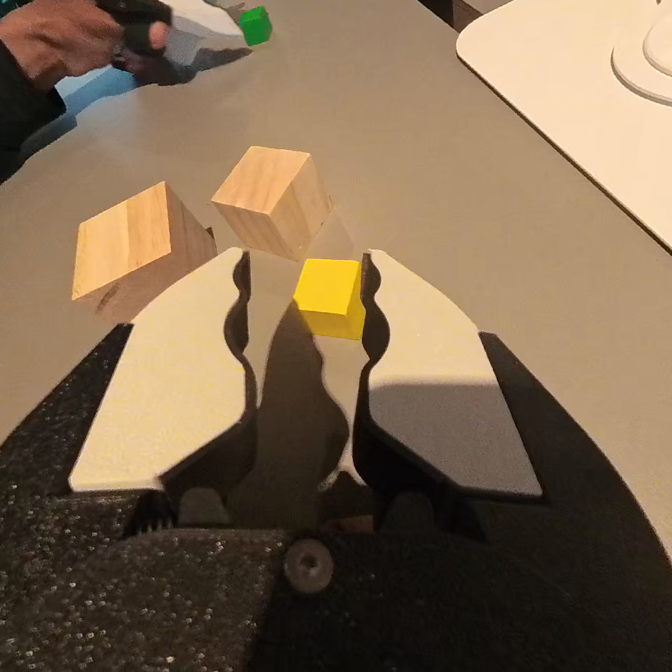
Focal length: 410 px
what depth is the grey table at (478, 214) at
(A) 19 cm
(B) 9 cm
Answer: (A)
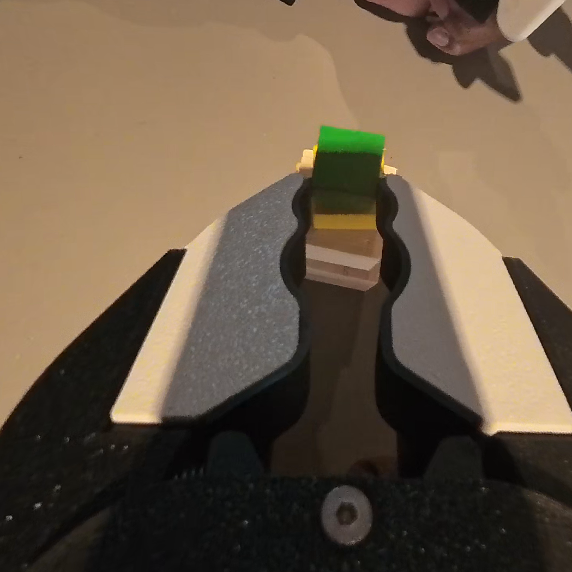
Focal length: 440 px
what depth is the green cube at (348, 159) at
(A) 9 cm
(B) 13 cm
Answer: (B)
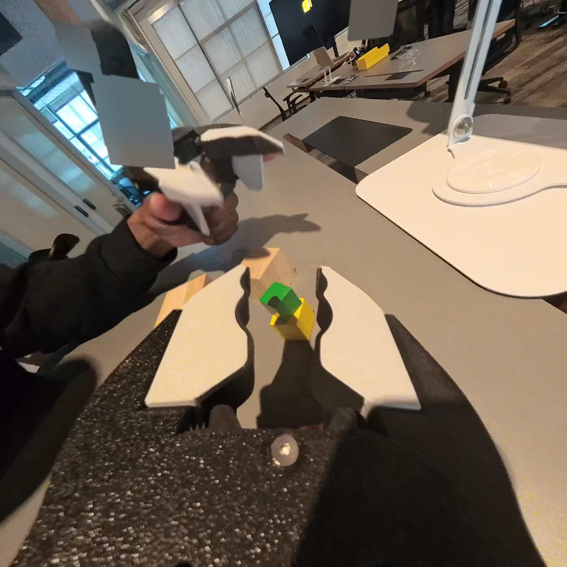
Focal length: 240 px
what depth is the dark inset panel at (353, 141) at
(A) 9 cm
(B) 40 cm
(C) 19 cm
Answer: (B)
